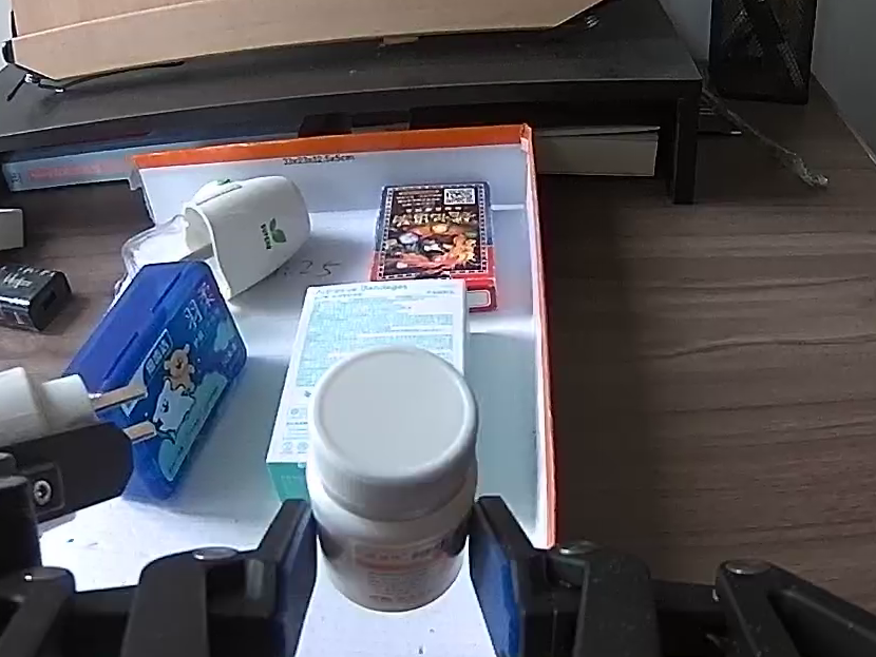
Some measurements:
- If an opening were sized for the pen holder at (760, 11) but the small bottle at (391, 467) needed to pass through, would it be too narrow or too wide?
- Too wide.
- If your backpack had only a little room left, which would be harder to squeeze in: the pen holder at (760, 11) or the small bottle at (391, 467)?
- The pen holder.
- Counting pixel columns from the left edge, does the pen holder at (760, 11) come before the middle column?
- No.
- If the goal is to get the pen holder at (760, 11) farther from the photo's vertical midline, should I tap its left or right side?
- Left.
